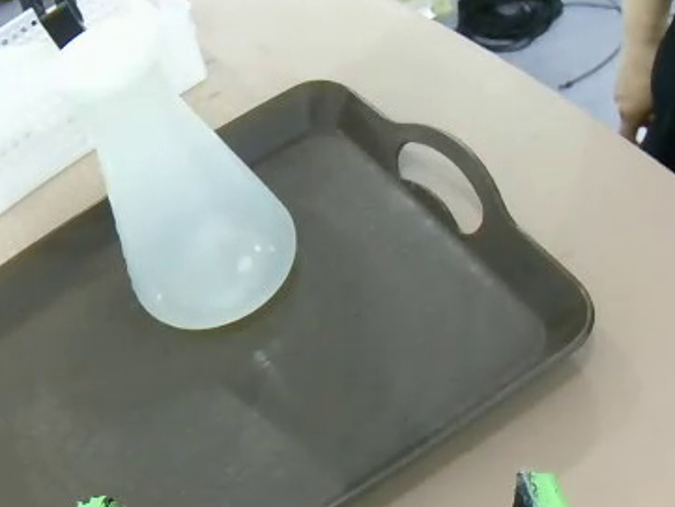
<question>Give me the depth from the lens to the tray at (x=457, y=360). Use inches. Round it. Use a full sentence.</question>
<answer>The camera sees the tray at (x=457, y=360) at a depth of 14 in.</answer>
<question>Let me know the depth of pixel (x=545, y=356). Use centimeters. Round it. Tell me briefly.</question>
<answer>Measured from the camera, pixel (x=545, y=356) is 34 cm away.</answer>
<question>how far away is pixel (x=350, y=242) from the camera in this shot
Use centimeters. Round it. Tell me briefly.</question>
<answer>Measured from the camera, pixel (x=350, y=242) is 41 cm away.</answer>
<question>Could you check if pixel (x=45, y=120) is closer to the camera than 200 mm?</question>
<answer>No</answer>
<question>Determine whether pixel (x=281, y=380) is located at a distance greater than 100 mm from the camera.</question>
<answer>Yes</answer>
